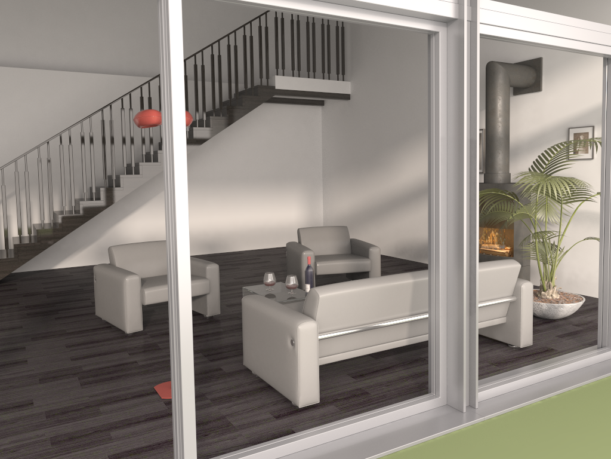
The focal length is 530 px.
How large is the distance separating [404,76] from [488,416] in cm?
615

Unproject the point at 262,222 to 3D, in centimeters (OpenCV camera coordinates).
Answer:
(-79, 25, 982)

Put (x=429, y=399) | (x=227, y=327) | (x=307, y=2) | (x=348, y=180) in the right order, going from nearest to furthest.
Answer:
1. (x=307, y=2)
2. (x=429, y=399)
3. (x=227, y=327)
4. (x=348, y=180)

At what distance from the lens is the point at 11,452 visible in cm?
271

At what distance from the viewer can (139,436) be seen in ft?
9.33

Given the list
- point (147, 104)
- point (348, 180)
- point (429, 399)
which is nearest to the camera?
point (429, 399)

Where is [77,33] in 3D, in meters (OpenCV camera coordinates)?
(-3.88, -2.98, 9.01)

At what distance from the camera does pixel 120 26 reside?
9.36 m

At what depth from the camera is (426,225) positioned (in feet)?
26.0

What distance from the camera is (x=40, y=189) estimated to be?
23.2 ft

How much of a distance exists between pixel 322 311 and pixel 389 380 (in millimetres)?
805

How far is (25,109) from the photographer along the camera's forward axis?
7.81 meters

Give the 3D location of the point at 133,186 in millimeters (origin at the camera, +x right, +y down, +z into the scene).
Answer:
(-2496, -322, 7667)

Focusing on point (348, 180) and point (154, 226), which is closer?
point (154, 226)

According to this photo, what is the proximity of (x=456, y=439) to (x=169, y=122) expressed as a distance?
2.13 m

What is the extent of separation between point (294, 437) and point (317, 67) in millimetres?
8687

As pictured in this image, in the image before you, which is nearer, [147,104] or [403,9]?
[403,9]

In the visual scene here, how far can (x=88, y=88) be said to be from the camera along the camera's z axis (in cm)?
821

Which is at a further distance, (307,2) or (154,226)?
(154,226)

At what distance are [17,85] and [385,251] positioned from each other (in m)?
6.19

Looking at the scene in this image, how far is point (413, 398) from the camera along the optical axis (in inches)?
121

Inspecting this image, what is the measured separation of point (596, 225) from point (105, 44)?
319 inches

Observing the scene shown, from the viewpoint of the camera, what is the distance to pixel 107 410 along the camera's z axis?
10.4ft
